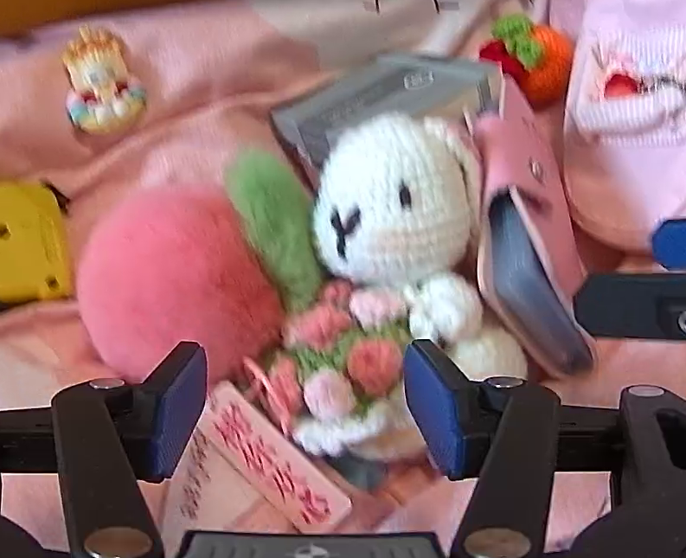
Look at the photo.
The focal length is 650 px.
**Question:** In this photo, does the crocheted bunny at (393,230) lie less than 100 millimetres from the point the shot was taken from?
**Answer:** No.

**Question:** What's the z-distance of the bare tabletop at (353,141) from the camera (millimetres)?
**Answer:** No bare tabletop visible.

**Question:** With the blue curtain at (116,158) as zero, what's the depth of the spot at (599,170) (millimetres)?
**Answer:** Not found.

